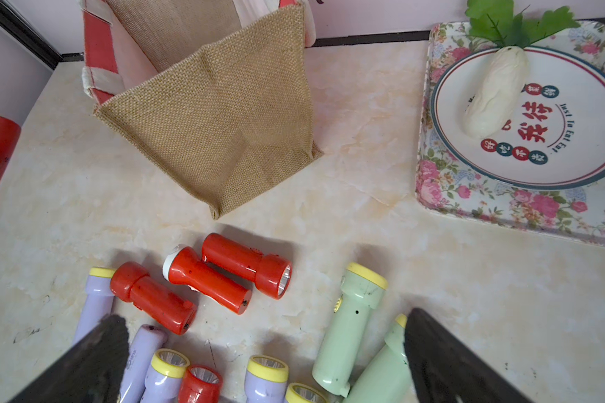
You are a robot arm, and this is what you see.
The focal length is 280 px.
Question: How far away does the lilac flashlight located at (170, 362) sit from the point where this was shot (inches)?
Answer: about 13 in

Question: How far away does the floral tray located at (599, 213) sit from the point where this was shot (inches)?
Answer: about 12 in

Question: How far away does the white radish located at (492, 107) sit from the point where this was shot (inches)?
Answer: about 14 in

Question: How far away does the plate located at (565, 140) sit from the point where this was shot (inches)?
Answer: about 14 in

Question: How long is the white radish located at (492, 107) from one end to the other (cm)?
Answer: about 12 cm

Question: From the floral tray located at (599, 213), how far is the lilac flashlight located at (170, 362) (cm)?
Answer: about 51 cm

